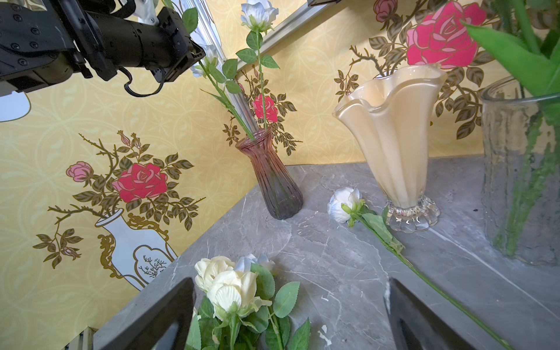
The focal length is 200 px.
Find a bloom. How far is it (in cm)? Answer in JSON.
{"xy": [141, 183], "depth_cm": 58.8}
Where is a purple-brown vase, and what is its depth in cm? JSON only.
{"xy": [281, 191], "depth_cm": 49.7}
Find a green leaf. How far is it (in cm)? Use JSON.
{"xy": [286, 295], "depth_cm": 30.2}
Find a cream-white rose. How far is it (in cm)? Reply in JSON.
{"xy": [208, 267], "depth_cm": 34.2}
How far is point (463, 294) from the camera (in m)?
0.240
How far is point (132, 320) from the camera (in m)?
0.454
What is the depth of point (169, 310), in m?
0.077
